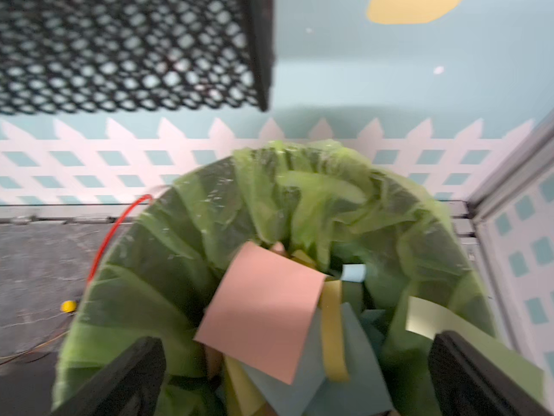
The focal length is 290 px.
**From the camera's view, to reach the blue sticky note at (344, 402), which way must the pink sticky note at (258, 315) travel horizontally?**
Right.

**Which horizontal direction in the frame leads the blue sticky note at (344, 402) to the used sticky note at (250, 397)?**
Left.

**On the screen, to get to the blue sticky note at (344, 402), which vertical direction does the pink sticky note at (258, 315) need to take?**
Down.

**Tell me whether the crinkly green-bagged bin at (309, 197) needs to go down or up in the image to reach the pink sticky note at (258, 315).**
Down.

